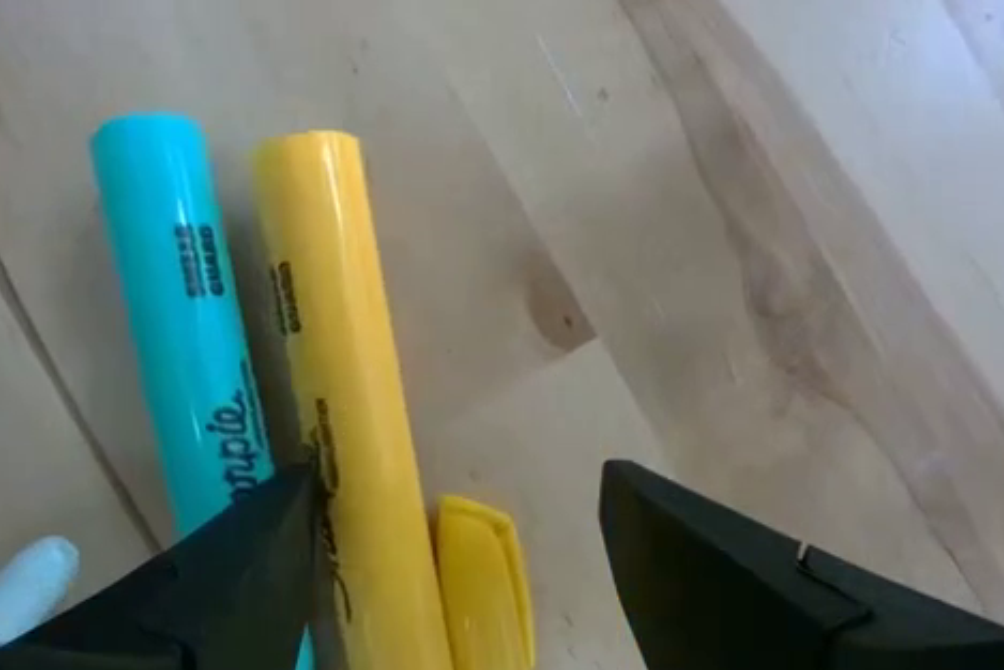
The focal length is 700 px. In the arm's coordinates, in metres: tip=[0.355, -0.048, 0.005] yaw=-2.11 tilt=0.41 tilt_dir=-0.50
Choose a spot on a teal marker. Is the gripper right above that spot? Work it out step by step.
Teal marker: pixel (180, 322)
Spot straight below the gripper: (471, 494)
Offset right in the picture ≈ -0.045 m
Offset up in the picture ≈ 0.027 m
Picture right, in the arm's axes = (cos(yaw), sin(yaw)) = (cos(-2.11), sin(-2.11)) = (-0.513, -0.858)
Picture up, in the arm's axes = (-sin(yaw), cos(yaw)) = (0.858, -0.513)
Move = offset right × picture right + offset up × picture up = -0.045 × (-0.513, -0.858) + 0.027 × (0.858, -0.513) = (0.046, 0.025) m
New position = tip + move = (0.355, -0.048) + (0.046, 0.025) = (0.401, -0.023) m
Distance to move = √(0.046² + 0.025²) = 0.052 m
Lined up (within 0.02 m)? 0.052 ≥ 0.02, so no
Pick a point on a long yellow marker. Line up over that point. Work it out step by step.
Long yellow marker: pixel (330, 407)
Spot straight below the gripper: (471, 494)
Offset right in the picture ≈ -0.022 m
Offset up in the picture ≈ 0.014 m
Picture right, in the arm's axes = (cos(yaw), sin(yaw)) = (cos(-2.11), sin(-2.11)) = (-0.513, -0.858)
Picture up, in the arm's axes = (-sin(yaw), cos(yaw)) = (0.858, -0.513)
Move = offset right × picture right + offset up × picture up = -0.022 × (-0.513, -0.858) + 0.014 × (0.858, -0.513) = (0.023, 0.012) m
New position = tip + move = (0.355, -0.048) + (0.023, 0.012) = (0.378, -0.036) m
Distance to move = √(0.023² + 0.012²) = 0.026 m
Already lined up (within 0.02 m)? 0.026 ≥ 0.02, so no
